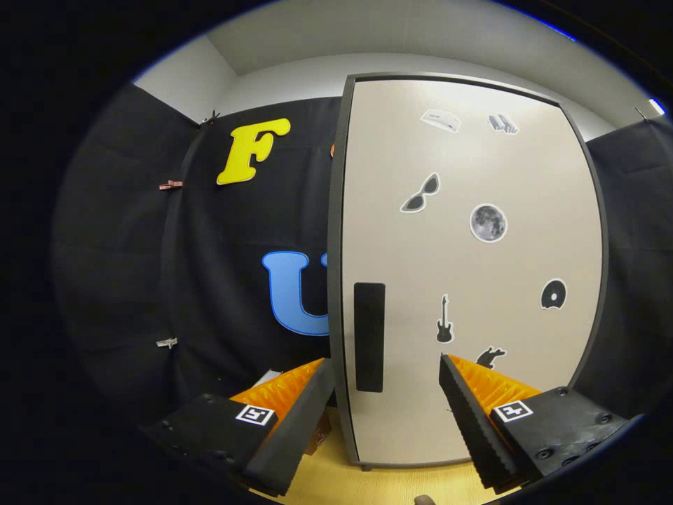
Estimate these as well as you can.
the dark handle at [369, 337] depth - 22.2 cm
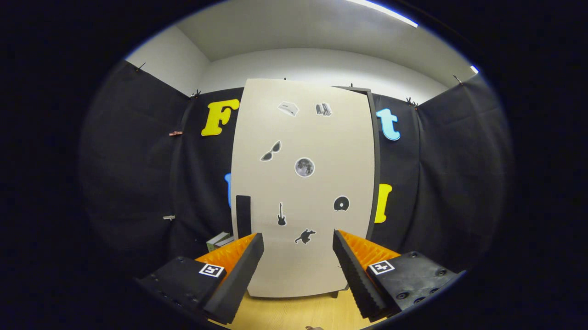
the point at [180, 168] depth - 84.1 cm
